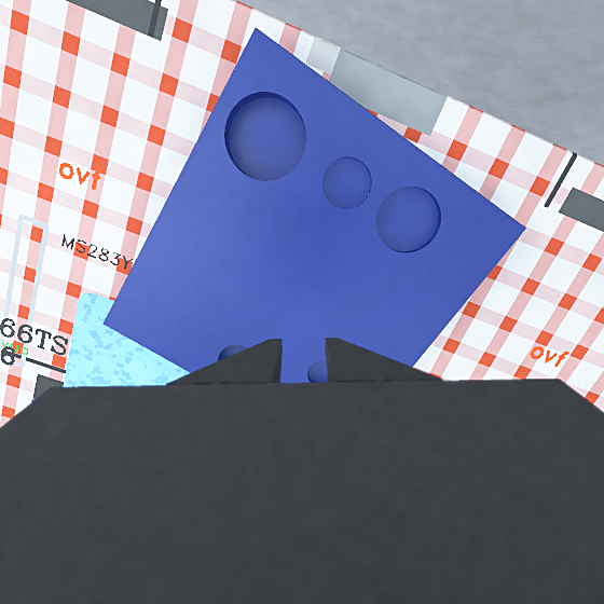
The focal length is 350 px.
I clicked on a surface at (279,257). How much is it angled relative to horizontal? 0 degrees.
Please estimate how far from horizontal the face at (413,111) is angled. 0 degrees.
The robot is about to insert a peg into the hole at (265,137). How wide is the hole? 2 in.
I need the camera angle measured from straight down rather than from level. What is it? 17 degrees.
